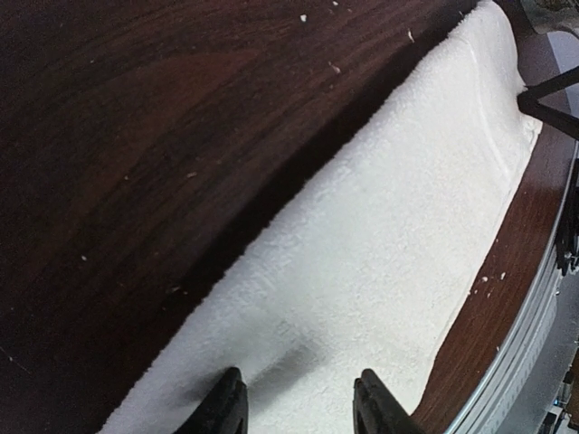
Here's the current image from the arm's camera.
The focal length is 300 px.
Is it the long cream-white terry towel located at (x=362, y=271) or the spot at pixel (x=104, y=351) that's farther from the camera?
long cream-white terry towel located at (x=362, y=271)
